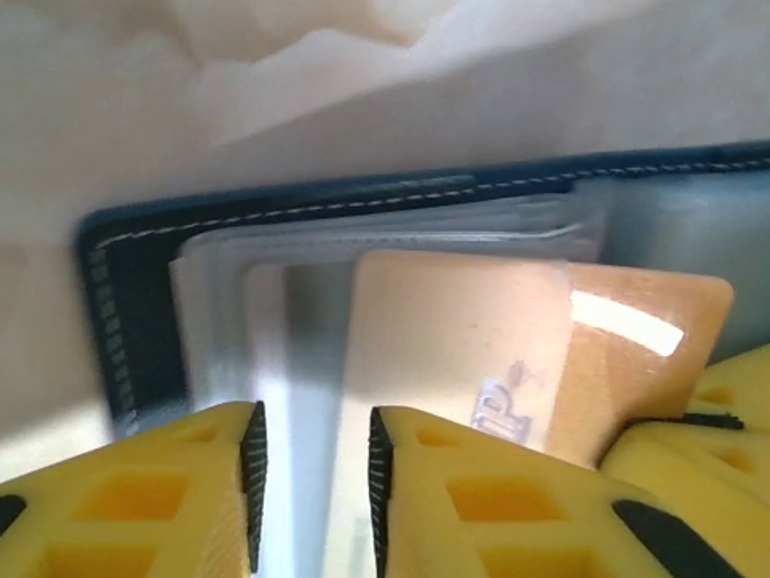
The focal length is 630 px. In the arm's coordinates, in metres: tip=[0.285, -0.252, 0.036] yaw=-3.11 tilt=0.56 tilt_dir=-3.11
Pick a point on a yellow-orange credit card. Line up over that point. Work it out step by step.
Yellow-orange credit card: pixel (484, 328)
Spot straight below the gripper: (289, 397)
Gap right in the image ~ 0.026 m
Gap up in the image ~ 0.013 m
Image right, in the arm's axes = (cos(yaw), sin(yaw)) = (cos(-3.11), sin(-3.11)) = (-1.000, -0.032)
Image up, in the arm's axes = (-sin(yaw), cos(yaw)) = (0.032, -1.000)
Move = gap right * image right + gap up * image up = 0.026 * (-1.000, -0.032) + 0.013 * (0.032, -1.000) = (-0.026, -0.014) m
New position = tip + move = (0.285, -0.252) + (-0.026, -0.014) = (0.259, -0.266) m
Distance to move = sqrt((-0.026)**2 + (-0.014)**2) = 0.030 m
Already lined up (within 0.02 m)? 0.030 >= 0.02, so no
